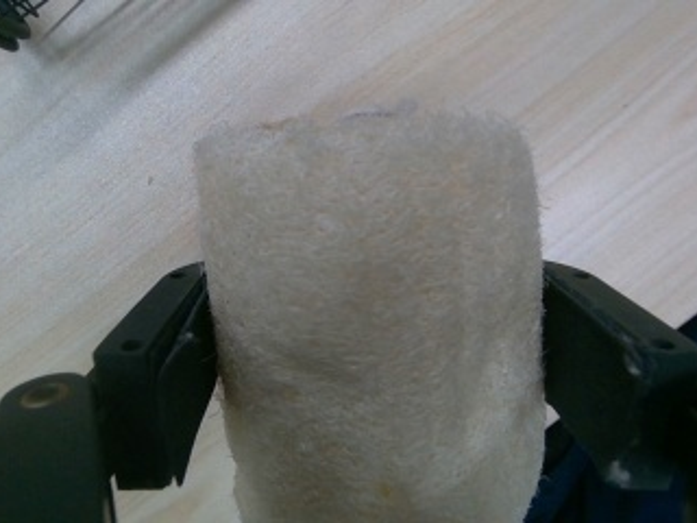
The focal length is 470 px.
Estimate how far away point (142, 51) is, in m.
0.13
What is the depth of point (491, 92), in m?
0.14
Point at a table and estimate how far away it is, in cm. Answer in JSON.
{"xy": [7, 219], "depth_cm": 13.1}
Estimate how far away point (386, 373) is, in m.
0.07
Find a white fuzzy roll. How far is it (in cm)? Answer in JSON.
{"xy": [369, 317], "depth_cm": 7.0}
